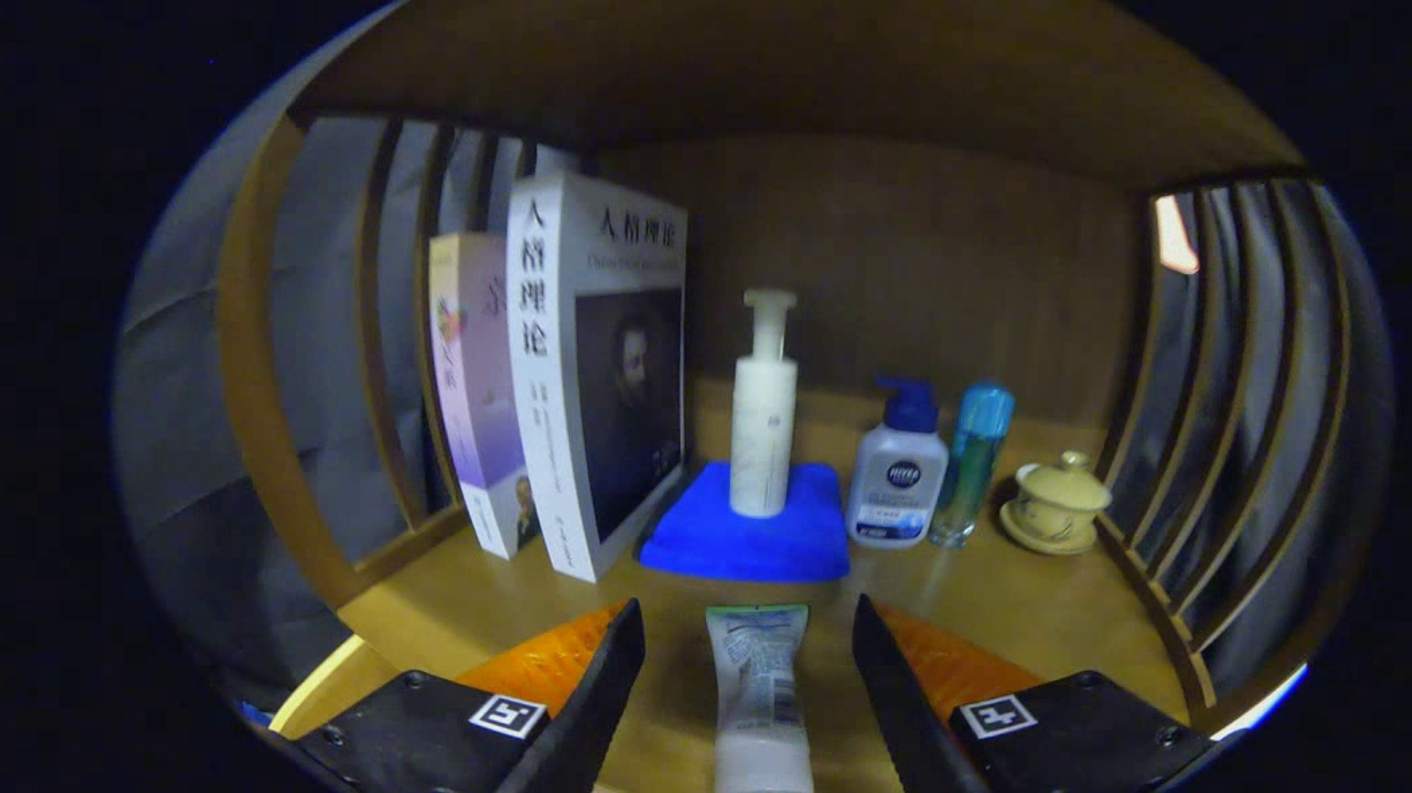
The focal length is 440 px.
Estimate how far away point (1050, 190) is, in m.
0.255
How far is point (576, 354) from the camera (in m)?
0.209
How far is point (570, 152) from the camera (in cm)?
29.8
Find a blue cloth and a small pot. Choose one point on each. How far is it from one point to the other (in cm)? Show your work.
Blue cloth: pixel (714, 543), depth ≈ 27.2 cm
Small pot: pixel (1054, 507), depth ≈ 26.2 cm
Gap across the image ≈ 24.1 cm
Depth gap = 27.2 - 26.2 = 1.0 cm
Total distance = √(gap across the image² + depth gap²) = √(24.1² + 1.0²) = 24.1 cm
